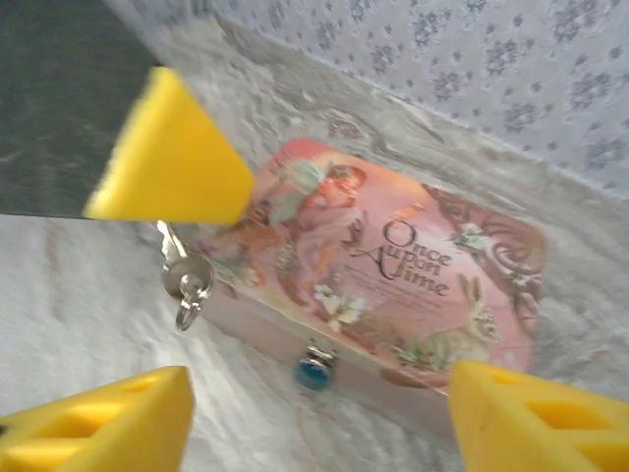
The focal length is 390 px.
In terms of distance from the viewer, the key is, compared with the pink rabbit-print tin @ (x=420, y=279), closer.
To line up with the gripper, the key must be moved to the right in this image.
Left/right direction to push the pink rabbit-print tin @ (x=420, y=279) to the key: left.
